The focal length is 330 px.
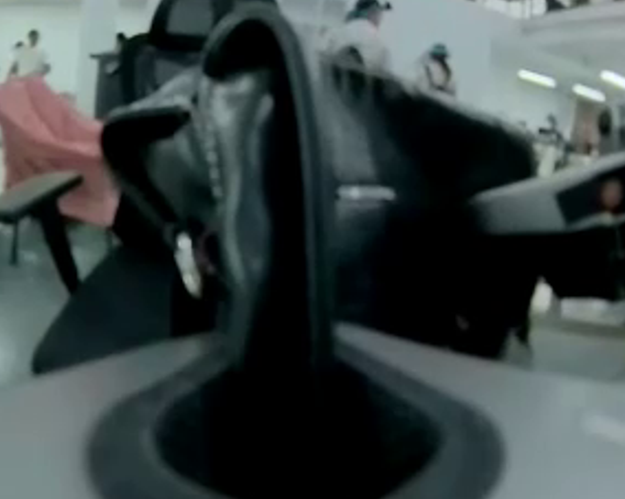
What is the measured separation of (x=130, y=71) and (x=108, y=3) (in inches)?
83.04

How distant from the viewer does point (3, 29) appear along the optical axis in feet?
8.687

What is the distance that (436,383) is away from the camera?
0.261 feet

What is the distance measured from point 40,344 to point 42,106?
1.466 meters

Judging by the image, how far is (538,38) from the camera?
3762 millimetres

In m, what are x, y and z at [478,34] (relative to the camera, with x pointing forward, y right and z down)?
(3.021, 1.955, -2.311)

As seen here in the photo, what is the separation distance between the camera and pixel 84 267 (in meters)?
1.430

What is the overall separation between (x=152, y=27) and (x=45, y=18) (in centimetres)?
434.7

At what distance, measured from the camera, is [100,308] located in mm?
601

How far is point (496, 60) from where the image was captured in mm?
4050

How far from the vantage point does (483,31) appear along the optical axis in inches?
118.78

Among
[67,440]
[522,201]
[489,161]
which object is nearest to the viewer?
[67,440]

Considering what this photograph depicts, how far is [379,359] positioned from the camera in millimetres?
95

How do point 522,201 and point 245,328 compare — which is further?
point 522,201

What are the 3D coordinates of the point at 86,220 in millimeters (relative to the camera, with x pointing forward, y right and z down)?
(1353, -1043, -88)

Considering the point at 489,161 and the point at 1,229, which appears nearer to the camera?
the point at 489,161

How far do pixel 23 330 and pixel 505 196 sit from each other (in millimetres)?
1476

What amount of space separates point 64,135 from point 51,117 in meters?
0.117

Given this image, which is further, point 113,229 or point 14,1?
point 14,1

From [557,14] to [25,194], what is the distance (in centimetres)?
572.1

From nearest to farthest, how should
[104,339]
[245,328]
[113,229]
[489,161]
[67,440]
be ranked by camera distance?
[67,440], [245,328], [489,161], [104,339], [113,229]

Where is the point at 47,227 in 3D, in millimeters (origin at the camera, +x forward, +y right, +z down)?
(515, -490, -16)

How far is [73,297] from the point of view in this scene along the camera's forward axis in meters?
0.605
